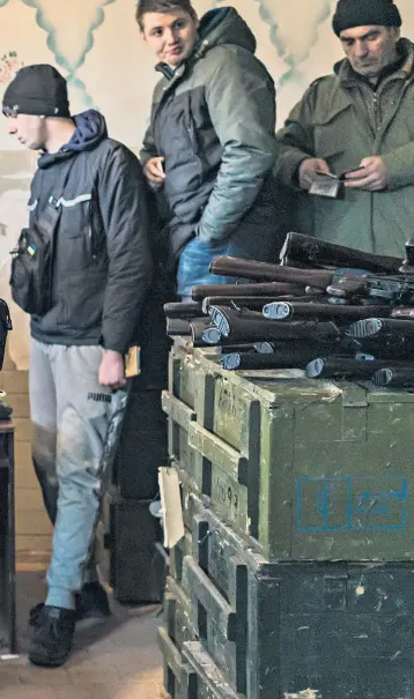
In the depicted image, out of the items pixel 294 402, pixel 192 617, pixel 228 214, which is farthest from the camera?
pixel 228 214

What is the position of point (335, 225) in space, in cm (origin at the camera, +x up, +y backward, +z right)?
(40, -399, 42)

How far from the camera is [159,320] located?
4.32m

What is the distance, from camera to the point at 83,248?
405cm

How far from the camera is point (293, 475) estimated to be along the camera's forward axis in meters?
2.32

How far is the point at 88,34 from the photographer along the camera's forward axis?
4822 millimetres

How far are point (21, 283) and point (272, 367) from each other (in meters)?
1.70

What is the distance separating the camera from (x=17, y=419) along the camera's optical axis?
16.3ft

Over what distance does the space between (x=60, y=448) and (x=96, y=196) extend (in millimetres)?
844

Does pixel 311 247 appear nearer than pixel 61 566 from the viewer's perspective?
Yes

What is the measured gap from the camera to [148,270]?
13.2 ft

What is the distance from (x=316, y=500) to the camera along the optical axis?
2.34 m

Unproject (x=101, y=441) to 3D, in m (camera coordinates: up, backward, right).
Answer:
(-0.31, -4.09, -0.35)

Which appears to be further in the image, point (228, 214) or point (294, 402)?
point (228, 214)

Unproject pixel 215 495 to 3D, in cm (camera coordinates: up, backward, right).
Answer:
(-33, -274, 2)

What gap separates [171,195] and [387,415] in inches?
73.7

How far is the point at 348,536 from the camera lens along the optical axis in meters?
2.35

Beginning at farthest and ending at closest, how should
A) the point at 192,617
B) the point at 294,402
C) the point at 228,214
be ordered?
the point at 228,214, the point at 192,617, the point at 294,402

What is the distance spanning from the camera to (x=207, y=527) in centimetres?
277

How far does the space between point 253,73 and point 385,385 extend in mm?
1754

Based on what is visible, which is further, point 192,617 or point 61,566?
point 61,566

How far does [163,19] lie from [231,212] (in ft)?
2.22

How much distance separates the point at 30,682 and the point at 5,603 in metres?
0.40
